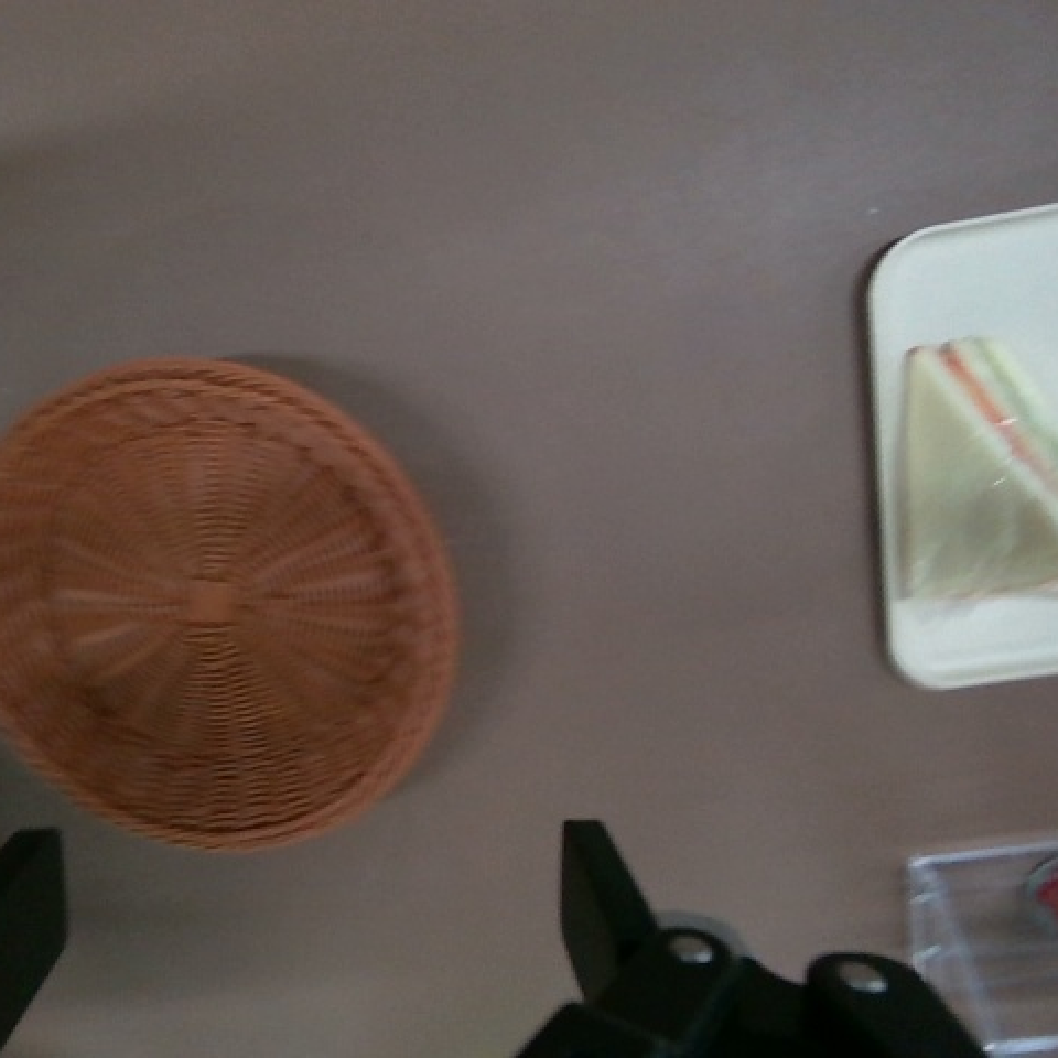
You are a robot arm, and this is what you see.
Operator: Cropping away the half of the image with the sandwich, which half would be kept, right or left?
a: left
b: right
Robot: a
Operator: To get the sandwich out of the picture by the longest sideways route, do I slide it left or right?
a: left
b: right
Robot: a
